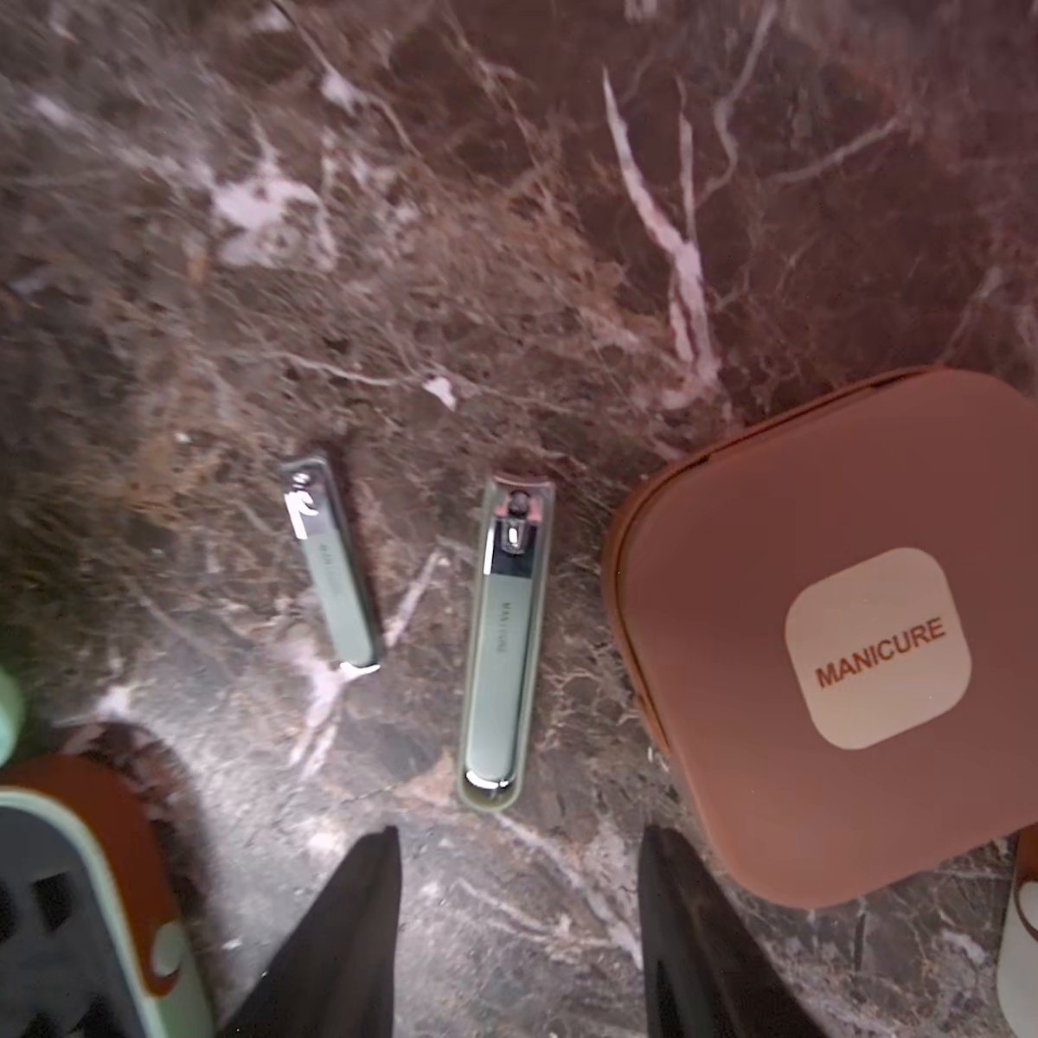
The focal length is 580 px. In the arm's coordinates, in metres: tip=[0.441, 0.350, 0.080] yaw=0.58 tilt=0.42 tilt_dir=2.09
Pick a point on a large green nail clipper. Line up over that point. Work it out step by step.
Large green nail clipper: pixel (502, 639)
Where the gripper would land: (509, 725)
Offset right in the picture ≈ -0.002 m
Offset up in the picture ≈ 0.021 m
Picture right, in the arm's axes = (cos(yaw), sin(yaw)) = (cos(0.58), sin(0.58)) = (0.836, 0.548)
Picture up, in the arm's axes = (-sin(yaw), cos(yaw)) = (-0.548, 0.836)
Move = offset right × picture right + offset up × picture up = -0.002 × (0.836, 0.548) + 0.021 × (-0.548, 0.836) = (-0.013, 0.016) m
New position = tip + move = (0.441, 0.350) + (-0.013, 0.016) = (0.428, 0.366) m
Distance to move = √((-0.013)² + 0.016²) = 0.021 m
Lined up to begin with (within 0.02 m)? 0.021 ≥ 0.02, so no
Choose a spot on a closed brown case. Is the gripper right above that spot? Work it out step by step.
Closed brown case: pixel (866, 648)
Where the gripper would land: (509, 725)
Offset right in the picture ≈ 0.084 m
Offset up in the picture ≈ 0.024 m
Picture right, in the arm's axes = (cos(yaw), sin(yaw)) = (cos(0.58), sin(0.58)) = (0.836, 0.548)
Picture up, in the arm's axes = (-sin(yaw), cos(yaw)) = (-0.548, 0.836)
Move = offset right × picture right + offset up × picture up = 0.084 × (0.836, 0.548) + 0.024 × (-0.548, 0.836) = (0.057, 0.066) m
New position = tip + move = (0.441, 0.350) + (0.057, 0.066) = (0.498, 0.416) m
Distance to move = √(0.057² + 0.066²) = 0.087 m
Lined up (within 0.02 m)? 0.087 ≥ 0.02, so no
